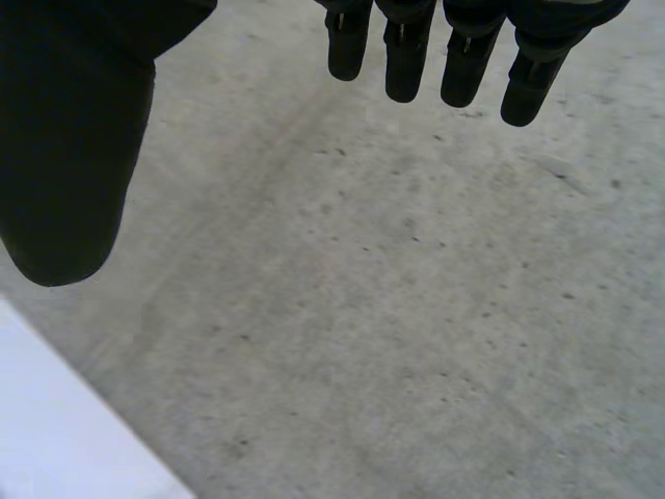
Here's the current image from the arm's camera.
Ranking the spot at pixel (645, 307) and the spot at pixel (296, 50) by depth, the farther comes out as the spot at pixel (296, 50).
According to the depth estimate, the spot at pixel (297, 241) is 51.2 cm from the camera.
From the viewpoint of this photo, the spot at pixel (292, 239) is 51.3 cm away.
